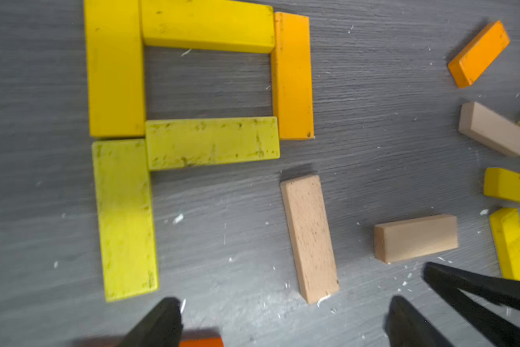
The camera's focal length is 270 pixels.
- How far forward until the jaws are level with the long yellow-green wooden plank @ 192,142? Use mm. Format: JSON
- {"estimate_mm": 101}
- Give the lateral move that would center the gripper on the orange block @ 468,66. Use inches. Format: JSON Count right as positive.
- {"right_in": 7.9}
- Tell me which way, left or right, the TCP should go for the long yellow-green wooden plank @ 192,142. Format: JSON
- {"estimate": "left"}
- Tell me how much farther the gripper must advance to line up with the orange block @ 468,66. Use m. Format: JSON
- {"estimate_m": 0.229}
